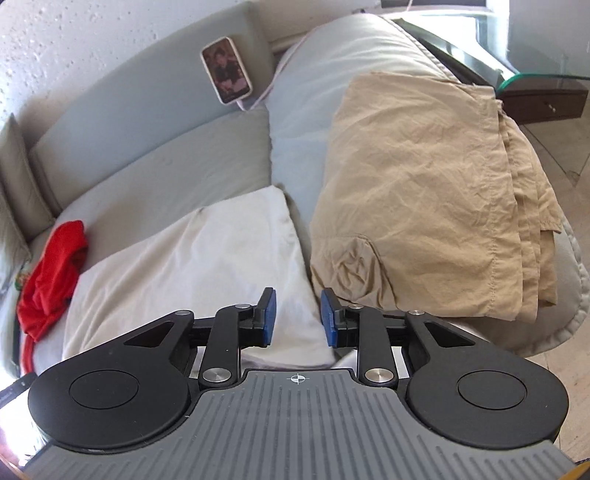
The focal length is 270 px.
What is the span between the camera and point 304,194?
0.979 feet

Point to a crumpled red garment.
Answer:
(52, 273)

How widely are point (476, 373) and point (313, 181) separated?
0.261 meters

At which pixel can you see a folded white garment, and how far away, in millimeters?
(191,266), 309 millimeters

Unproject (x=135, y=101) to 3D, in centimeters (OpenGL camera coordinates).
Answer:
(-43.0, 34.0, -55.1)

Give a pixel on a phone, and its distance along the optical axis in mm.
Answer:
[227,69], 517 mm

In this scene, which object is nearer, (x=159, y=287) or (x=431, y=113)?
(x=431, y=113)

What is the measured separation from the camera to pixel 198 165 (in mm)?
462

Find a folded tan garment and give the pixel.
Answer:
(424,199)

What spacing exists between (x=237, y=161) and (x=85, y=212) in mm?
472

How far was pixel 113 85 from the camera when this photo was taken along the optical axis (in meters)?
0.523

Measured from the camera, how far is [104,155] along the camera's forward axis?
61.8 cm

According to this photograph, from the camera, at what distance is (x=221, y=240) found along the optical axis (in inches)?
12.46

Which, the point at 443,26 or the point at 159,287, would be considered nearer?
the point at 159,287

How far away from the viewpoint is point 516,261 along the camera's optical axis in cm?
13.9

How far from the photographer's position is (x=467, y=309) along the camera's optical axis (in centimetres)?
13.9

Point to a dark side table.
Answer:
(542,100)

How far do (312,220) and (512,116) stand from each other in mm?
531

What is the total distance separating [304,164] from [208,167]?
215 mm

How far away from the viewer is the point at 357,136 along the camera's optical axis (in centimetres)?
23.7

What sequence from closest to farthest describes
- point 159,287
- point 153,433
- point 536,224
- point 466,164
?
point 153,433 < point 536,224 < point 466,164 < point 159,287

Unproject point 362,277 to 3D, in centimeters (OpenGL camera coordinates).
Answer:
(4.1, -2.9, -18.4)
